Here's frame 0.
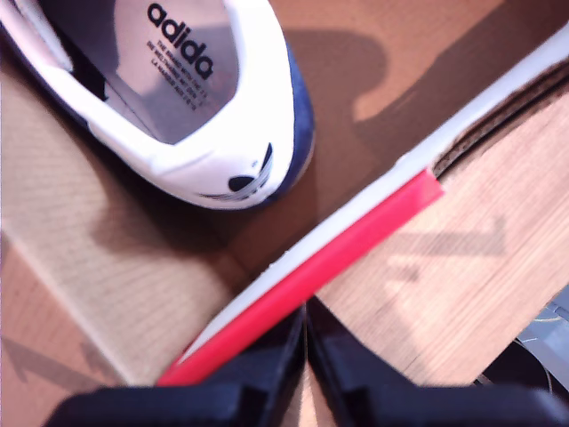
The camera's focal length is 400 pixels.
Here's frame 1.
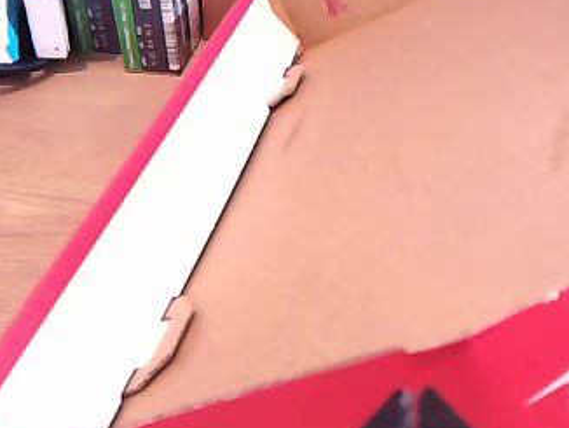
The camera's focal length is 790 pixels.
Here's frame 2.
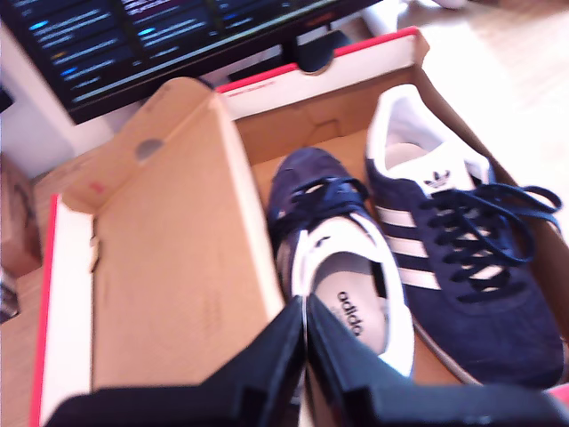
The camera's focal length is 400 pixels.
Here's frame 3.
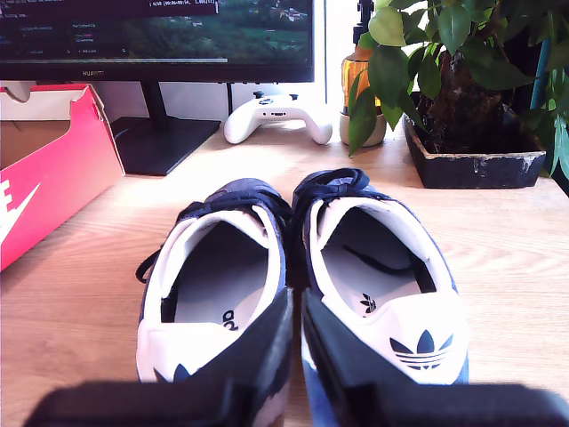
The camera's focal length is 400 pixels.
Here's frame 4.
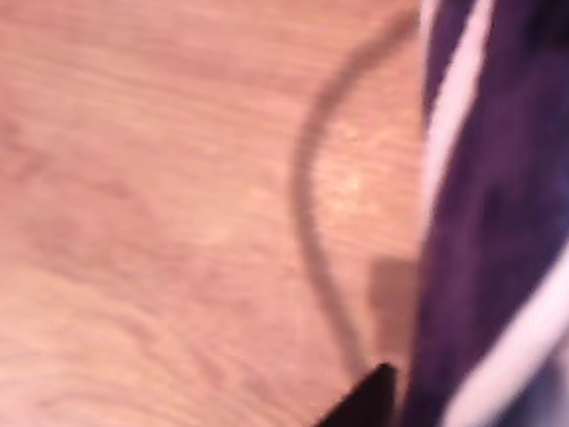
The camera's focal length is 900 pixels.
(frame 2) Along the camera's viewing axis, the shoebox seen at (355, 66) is 16.0 inches out.
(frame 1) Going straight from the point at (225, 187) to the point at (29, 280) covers 3.3 inches.
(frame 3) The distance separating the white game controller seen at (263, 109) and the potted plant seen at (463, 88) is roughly 10.4 inches.
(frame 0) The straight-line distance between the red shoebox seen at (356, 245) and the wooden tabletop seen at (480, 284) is 5.7 inches.
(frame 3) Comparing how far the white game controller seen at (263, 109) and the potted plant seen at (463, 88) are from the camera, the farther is the white game controller.
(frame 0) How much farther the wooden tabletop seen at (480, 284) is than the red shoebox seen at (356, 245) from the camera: 4.7 inches.
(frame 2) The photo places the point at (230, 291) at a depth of 10.7 inches.
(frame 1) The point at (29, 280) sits 12.7 inches from the camera.
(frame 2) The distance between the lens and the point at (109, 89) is 15.4 inches.
